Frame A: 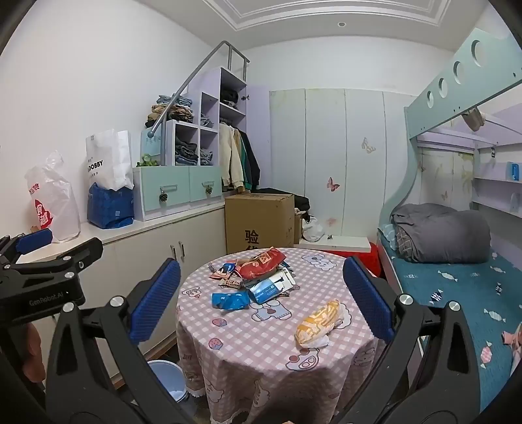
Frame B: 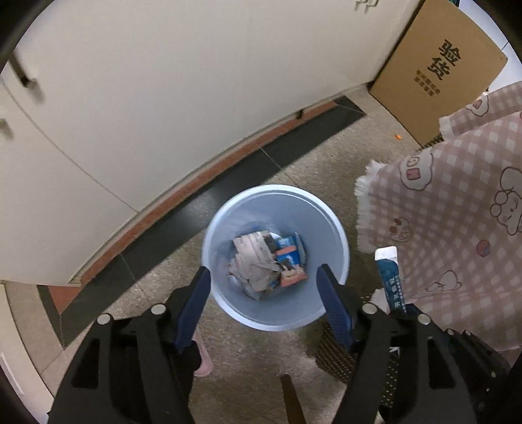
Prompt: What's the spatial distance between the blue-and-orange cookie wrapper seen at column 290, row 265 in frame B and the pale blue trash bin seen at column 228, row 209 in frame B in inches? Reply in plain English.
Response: The segment joining the blue-and-orange cookie wrapper seen at column 290, row 265 in frame B and the pale blue trash bin seen at column 228, row 209 in frame B has a length of 9.4 inches.

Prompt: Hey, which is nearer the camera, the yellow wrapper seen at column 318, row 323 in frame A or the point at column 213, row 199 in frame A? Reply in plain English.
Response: Measured from the camera, the closer of the yellow wrapper seen at column 318, row 323 in frame A and the point at column 213, row 199 in frame A is the yellow wrapper seen at column 318, row 323 in frame A.

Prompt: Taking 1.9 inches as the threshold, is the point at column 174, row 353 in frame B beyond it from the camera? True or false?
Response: true

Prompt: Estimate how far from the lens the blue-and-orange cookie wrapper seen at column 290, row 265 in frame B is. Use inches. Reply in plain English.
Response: The depth at the blue-and-orange cookie wrapper seen at column 290, row 265 in frame B is 19.0 inches.

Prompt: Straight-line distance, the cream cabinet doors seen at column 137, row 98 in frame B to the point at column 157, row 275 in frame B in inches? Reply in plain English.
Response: The 3D distance between the cream cabinet doors seen at column 137, row 98 in frame B and the point at column 157, row 275 in frame B comes to 18.6 inches.

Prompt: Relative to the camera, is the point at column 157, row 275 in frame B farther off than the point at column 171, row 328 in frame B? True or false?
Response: true

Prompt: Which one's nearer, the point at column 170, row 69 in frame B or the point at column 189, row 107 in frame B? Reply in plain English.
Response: Depth-wise, of the point at column 170, row 69 in frame B and the point at column 189, row 107 in frame B, the nearer is the point at column 170, row 69 in frame B.

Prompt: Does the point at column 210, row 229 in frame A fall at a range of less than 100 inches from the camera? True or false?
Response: true

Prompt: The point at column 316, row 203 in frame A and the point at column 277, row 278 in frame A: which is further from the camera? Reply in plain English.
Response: Depth comparison of the point at column 316, row 203 in frame A and the point at column 277, row 278 in frame A: the farther is the point at column 316, row 203 in frame A.

